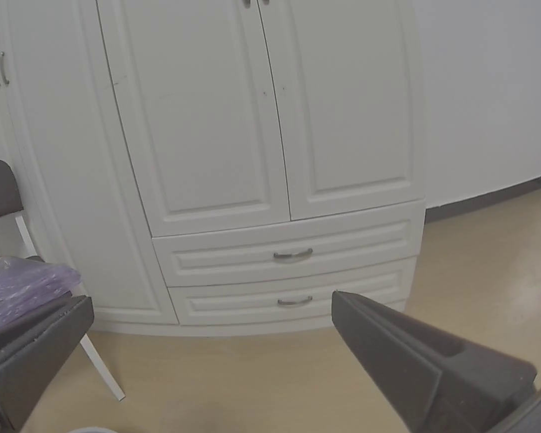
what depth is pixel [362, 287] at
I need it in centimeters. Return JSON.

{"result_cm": 84.0}

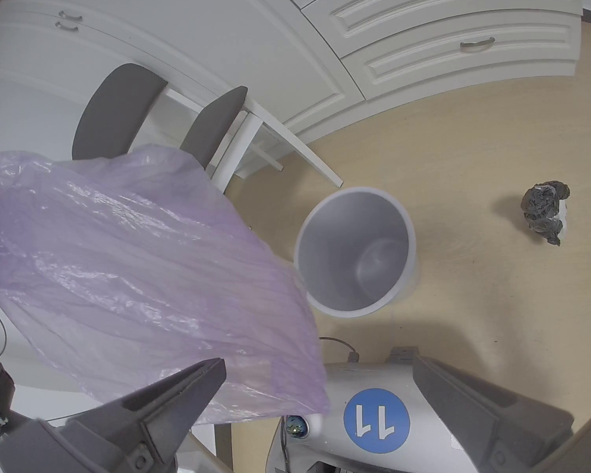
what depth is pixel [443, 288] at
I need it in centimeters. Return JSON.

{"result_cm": 39.2}

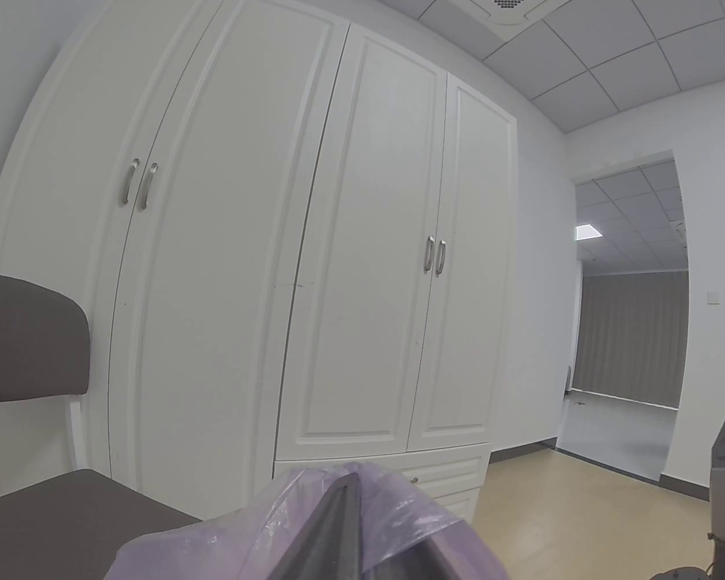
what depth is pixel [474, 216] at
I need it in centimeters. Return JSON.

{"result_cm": 98.3}

